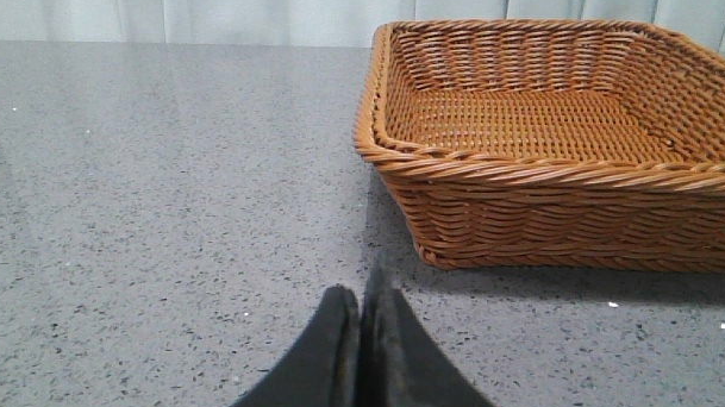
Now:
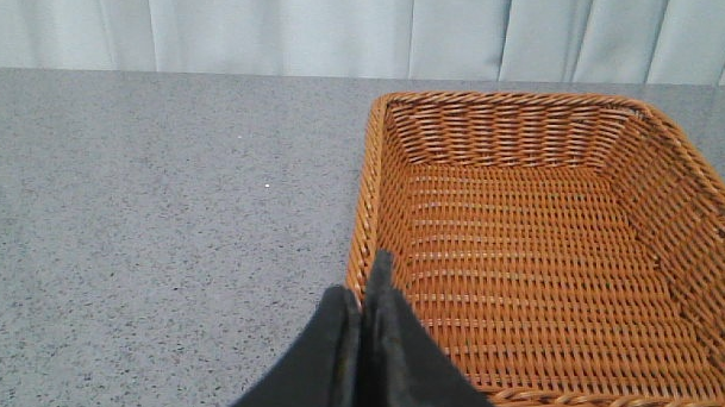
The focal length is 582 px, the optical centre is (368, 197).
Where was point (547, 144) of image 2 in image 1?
[553, 70]
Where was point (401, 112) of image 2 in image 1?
[408, 38]
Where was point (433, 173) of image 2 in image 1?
[441, 97]
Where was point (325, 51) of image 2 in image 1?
[331, 21]
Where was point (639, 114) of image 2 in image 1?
[644, 34]
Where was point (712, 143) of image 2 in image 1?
hidden
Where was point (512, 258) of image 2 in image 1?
[523, 147]
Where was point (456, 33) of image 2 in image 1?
[459, 1]
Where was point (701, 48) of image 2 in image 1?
[700, 13]
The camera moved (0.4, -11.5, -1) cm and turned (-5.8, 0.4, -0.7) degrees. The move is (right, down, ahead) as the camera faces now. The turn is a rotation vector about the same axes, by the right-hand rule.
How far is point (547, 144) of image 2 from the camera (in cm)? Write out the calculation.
Same point in image 1: (553, 70)
Lens distortion: small
Corrected for the turn = (553, 70) rotated by (5.8, -0.4, 0.7) degrees = (556, 9)
Parallax in y = 9 - 144 = -135 px
Pixels from centre = 9 - 197 = -188 px
Depth = (focal length × move down - pixels from centre × move ahead) / parallax = (582 × (-11.5) - (-188) × (-1)) / (-135) = (-6693 - 188) / (-135) = -6881 / (-135) = 51.0 cm
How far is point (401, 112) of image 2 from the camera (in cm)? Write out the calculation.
Same point in image 1: (408, 38)
Lens distortion: small
Corrected for the turn = (408, 38) rotated by (5.8, -0.4, 0.7) degrees = (408, -27)
Parallax in y = -27 - 112 = -139 px
Pixels from centre = -27 - 197 = -224 px
Depth = (focal length × move down - pixels from centre × move ahead) / parallax = (582 × (-11.5) - (-224) × (-1)) / (-139) = (-6693 - 224) / (-139) = -6917 / (-139) = 49.8 cm
